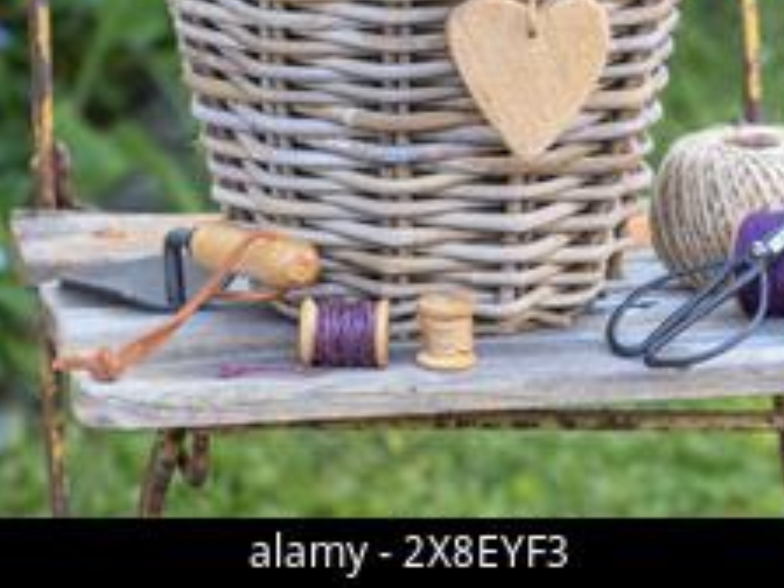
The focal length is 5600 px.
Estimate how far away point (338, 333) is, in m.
2.122
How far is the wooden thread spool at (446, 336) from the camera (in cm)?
212.9
